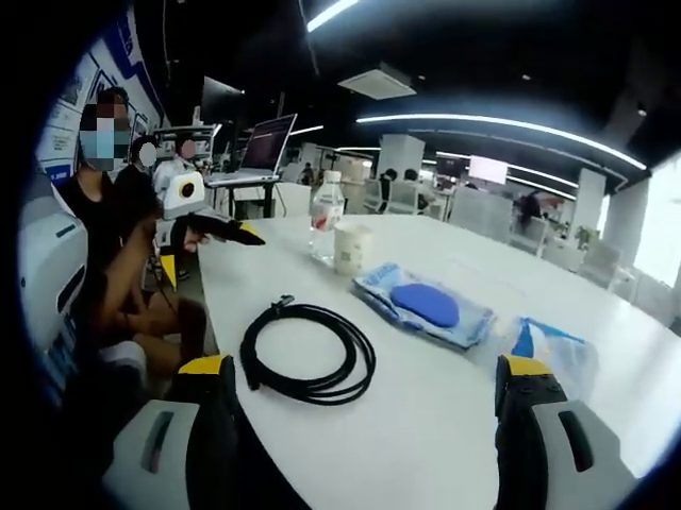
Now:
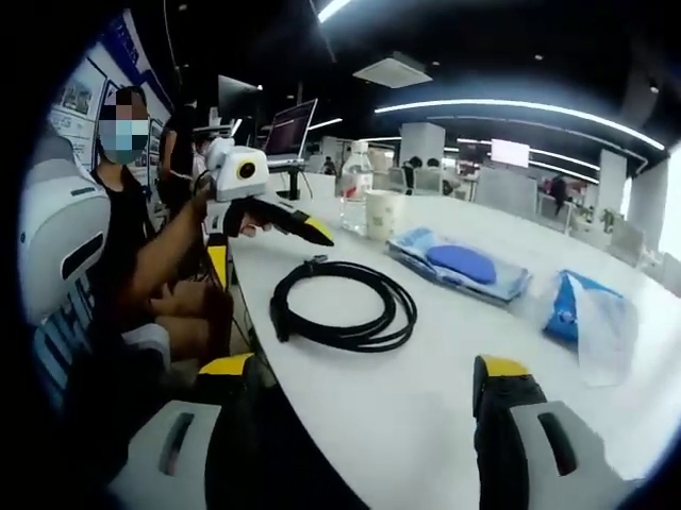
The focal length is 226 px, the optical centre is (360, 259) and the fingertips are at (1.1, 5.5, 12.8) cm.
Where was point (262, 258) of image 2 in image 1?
[231, 288]
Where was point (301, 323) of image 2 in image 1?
[269, 374]
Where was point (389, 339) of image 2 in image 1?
[348, 391]
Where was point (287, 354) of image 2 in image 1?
[258, 402]
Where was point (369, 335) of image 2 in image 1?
[330, 386]
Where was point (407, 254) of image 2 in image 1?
[371, 295]
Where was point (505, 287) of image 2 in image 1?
[466, 332]
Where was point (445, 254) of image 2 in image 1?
[409, 294]
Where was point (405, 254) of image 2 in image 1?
[370, 294]
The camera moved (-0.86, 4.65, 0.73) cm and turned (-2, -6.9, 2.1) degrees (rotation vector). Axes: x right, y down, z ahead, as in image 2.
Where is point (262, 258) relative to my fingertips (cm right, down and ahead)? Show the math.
Match in image 1: (231, 288)
Lens distortion: too large to triangulate
Estimated depth ~ 30.5 cm
Right of the camera ~ -14.3 cm
Down from the camera ~ -0.1 cm
From the fingertips = (right, down, depth) - fingertips = (-14.3, -0.1, 30.5) - (1.1, 5.5, 12.8) = (-15.4, -5.6, 17.7) cm
If I closed now, would that point be between the fingertips? no
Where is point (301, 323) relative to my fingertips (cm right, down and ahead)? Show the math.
Match in image 1: (269, 374)
Lens distortion: too large to triangulate
Estimated depth ~ 17.0 cm
Right of the camera ~ -4.7 cm
Down from the camera ~ 5.1 cm
From the fingertips = (right, down, depth) - fingertips = (-4.7, 5.1, 17.0) - (1.1, 5.5, 12.8) = (-5.8, -0.4, 4.2) cm
If I closed now, would that point be between the fingertips? no
